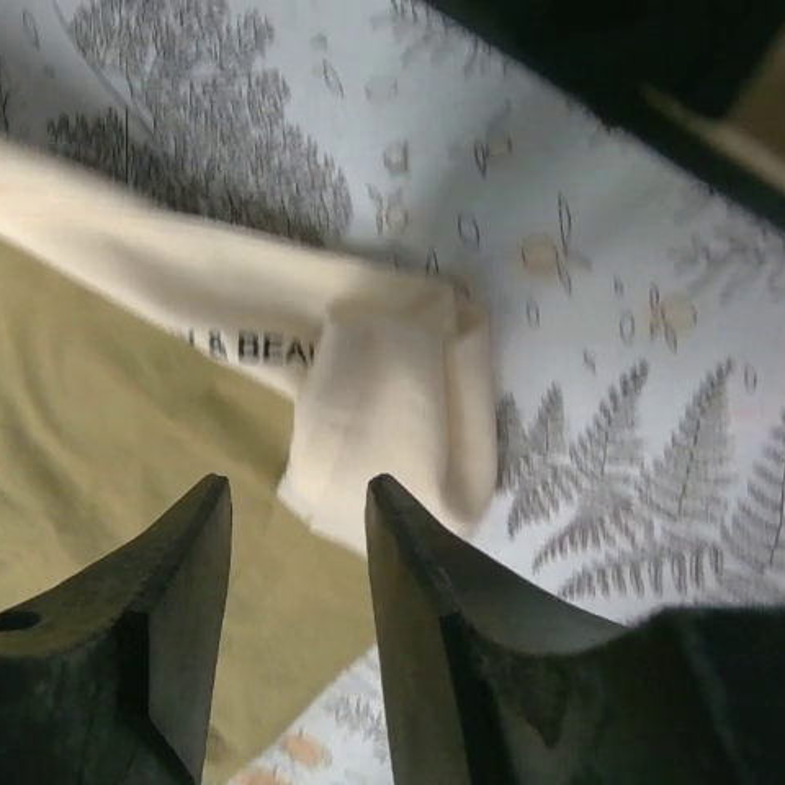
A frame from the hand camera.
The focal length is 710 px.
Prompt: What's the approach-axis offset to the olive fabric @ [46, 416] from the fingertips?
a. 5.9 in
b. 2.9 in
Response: b

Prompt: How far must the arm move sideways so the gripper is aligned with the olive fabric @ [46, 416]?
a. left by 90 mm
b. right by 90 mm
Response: a

